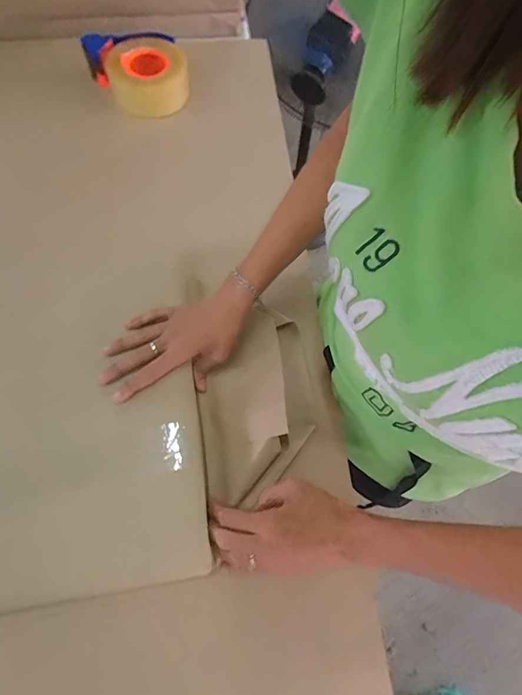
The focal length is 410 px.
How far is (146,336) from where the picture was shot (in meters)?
0.46

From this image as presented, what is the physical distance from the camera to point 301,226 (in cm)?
41.6

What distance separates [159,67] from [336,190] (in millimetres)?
536

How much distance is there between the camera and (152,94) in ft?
2.04

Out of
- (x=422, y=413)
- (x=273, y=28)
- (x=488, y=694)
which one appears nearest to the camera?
(x=422, y=413)

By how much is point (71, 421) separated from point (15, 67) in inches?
27.45

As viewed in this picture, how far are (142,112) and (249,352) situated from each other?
43.9 centimetres

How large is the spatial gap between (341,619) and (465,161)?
1.412 feet

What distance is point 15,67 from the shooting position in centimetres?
78.2

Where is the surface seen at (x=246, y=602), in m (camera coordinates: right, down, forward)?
(-0.015, 0.278, 0.451)

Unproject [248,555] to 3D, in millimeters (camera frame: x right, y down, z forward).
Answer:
(-12, 198, 394)

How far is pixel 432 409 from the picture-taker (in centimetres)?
25.4

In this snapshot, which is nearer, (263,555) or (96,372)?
(263,555)

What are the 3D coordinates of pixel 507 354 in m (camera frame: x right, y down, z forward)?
(0.126, 0.004, 0.209)

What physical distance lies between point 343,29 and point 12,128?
77.3cm

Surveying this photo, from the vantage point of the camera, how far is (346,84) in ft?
3.25

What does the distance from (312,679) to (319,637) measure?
3.4 cm

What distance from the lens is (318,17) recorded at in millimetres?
875

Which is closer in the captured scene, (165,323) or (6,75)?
(165,323)

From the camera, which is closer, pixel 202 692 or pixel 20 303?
pixel 202 692

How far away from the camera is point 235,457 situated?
1.465 feet

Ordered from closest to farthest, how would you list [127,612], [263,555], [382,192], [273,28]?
1. [382,192]
2. [263,555]
3. [127,612]
4. [273,28]

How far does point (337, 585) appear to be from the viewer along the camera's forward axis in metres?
0.44
